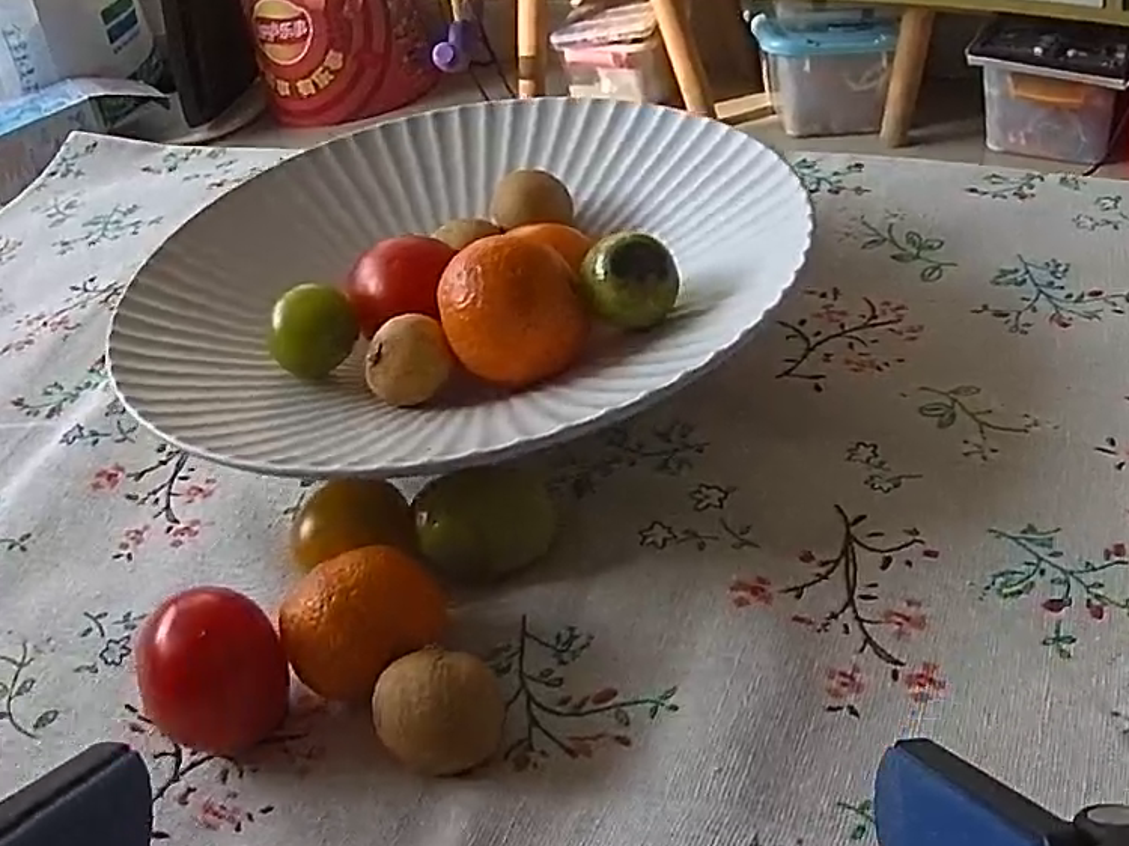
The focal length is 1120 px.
If the robot picked up the white ribbed bowl at [726, 203] and carried it to the red tomato at [206, 652], would that object end up farther from the camera or closer to it than where it started? closer
The green fruit at [315, 327] stays put; if you carried the white ribbed bowl at [726, 203] there, would you move it right or left across the image? left
Which way across the photo must the red tomato at [206, 652] be dragged so that it reaches the white ribbed bowl at [726, 203]? Answer right or left. right
